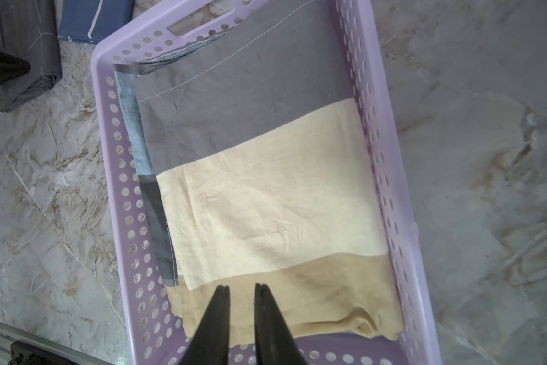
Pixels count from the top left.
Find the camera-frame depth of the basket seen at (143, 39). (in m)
0.212 meters
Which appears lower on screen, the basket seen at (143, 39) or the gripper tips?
The gripper tips
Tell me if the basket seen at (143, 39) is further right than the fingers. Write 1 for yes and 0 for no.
0
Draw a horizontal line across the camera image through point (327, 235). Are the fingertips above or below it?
Below
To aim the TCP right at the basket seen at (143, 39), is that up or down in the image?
Up
